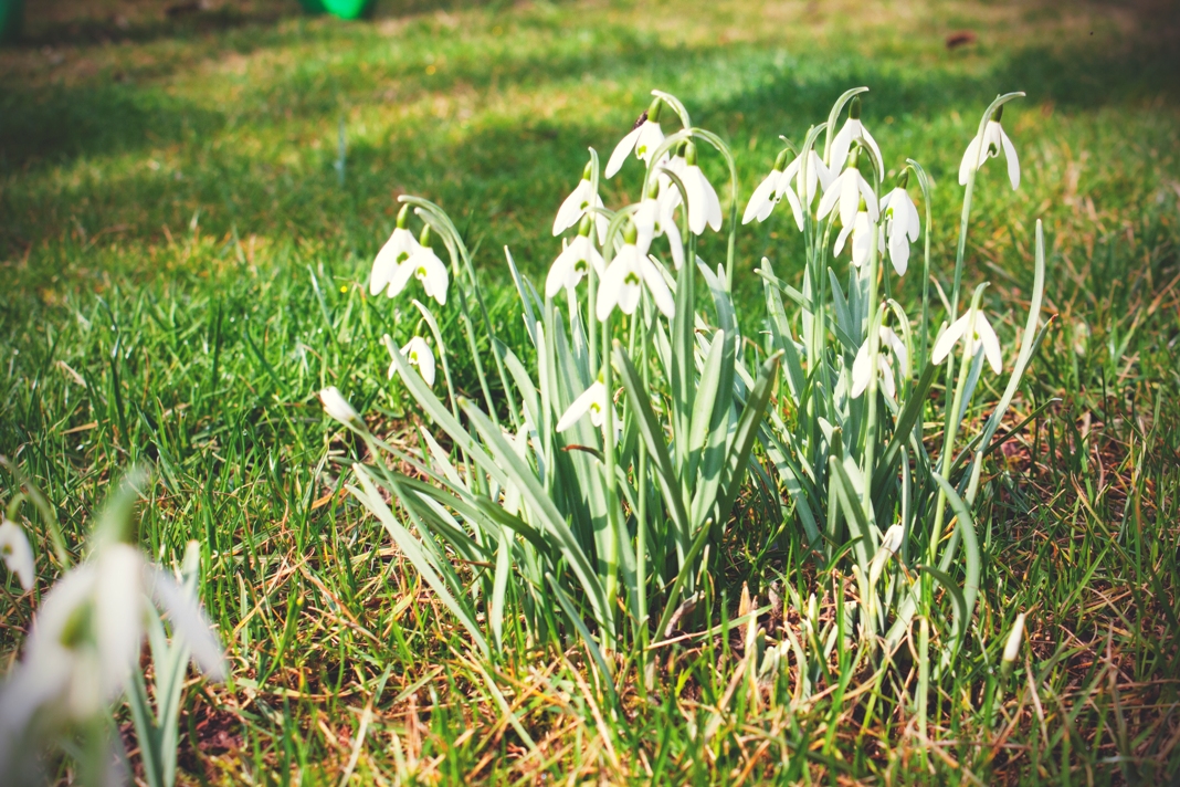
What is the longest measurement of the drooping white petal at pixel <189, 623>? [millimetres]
About 26 millimetres.
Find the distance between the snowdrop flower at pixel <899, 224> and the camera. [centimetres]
About 33.3 centimetres.
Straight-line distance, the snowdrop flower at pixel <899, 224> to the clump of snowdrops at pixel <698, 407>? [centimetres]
About 7.6 centimetres.
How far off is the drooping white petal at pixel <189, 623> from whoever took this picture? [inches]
About 9.0 inches.
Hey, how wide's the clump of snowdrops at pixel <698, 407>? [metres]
About 0.210 metres.
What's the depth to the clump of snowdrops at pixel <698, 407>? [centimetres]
About 34.0 centimetres.
